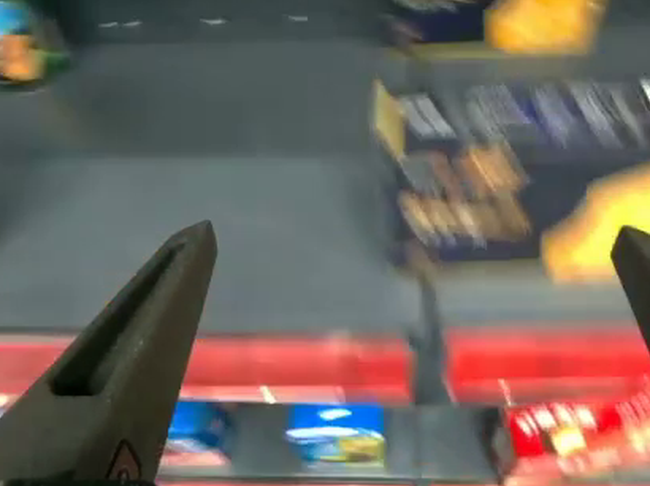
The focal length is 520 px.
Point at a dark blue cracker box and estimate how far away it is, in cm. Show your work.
Pixel: (336, 431)
Edge pixels: (286, 434), (384, 434)
Span in the image = 384 - 286 = 98 px
True span ≈ 10.0 cm
Distance from the camera = focal length · true span / span in the image = 520 · 10.0 / 98 = 53.1 cm
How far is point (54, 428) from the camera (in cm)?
6.9
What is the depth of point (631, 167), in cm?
21.8
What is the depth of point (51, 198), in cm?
34.7
